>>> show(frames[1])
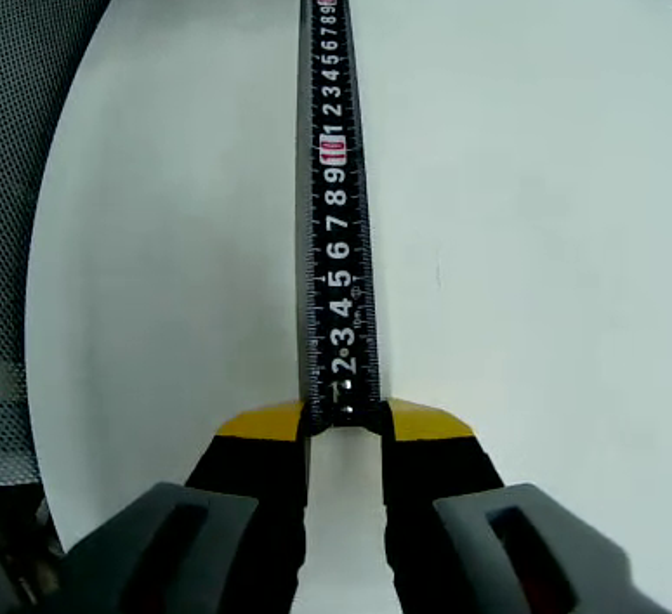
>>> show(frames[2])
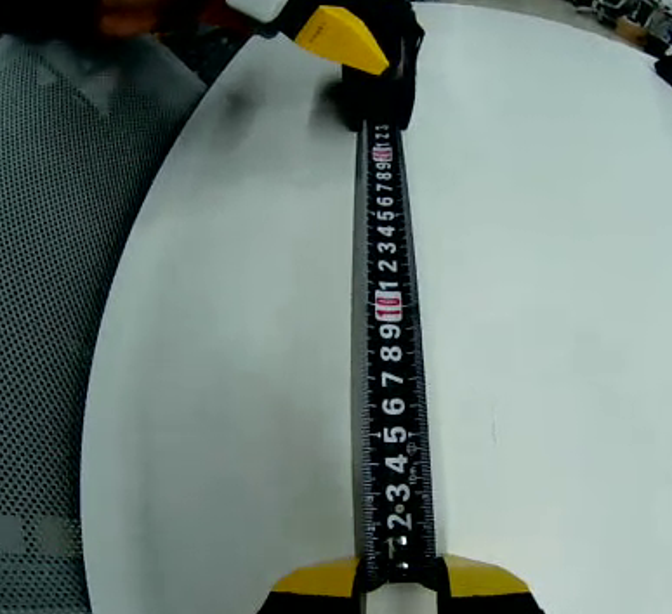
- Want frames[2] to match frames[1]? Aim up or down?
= down
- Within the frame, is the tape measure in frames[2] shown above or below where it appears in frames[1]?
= below
